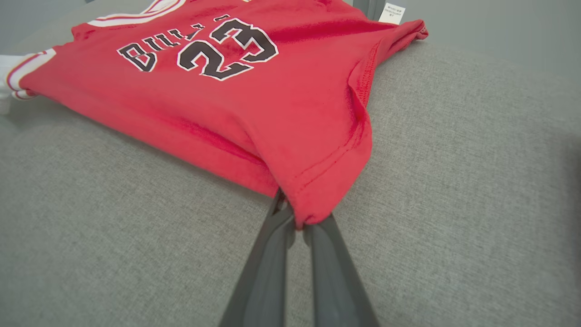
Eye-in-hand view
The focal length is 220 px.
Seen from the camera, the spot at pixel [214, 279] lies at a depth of 0.137 metres.
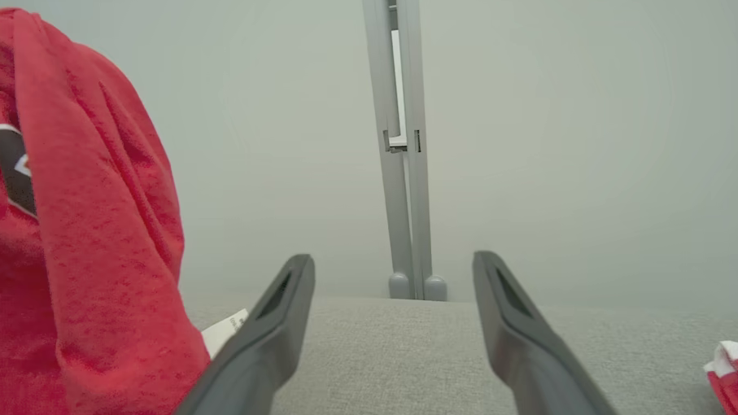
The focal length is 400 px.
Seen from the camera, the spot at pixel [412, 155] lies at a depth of 0.669 metres.
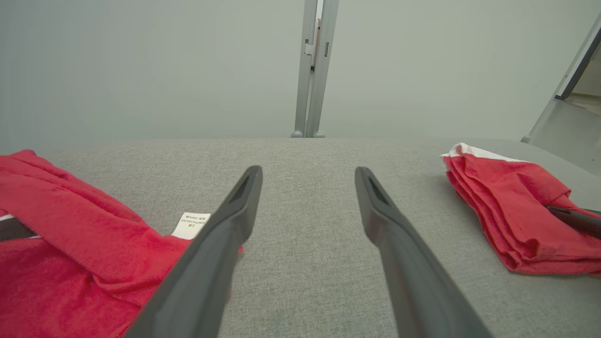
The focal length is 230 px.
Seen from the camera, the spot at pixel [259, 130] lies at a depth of 0.719 metres.
